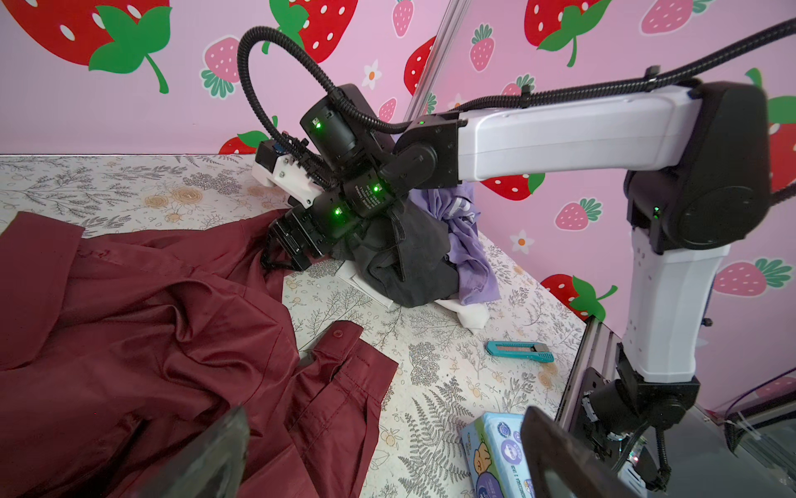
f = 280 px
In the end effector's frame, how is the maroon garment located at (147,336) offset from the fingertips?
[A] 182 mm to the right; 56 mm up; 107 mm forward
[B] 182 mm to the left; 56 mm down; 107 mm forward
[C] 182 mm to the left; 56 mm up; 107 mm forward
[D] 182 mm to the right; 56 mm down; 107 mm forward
B

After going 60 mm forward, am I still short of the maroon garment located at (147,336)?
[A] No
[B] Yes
B

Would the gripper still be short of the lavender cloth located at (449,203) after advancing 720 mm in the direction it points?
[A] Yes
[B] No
B

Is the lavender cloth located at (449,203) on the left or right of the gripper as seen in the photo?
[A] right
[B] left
A

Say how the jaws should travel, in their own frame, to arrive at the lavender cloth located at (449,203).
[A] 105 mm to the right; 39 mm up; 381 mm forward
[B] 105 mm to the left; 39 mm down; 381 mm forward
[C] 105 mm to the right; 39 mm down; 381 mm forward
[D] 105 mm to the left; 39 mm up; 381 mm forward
C

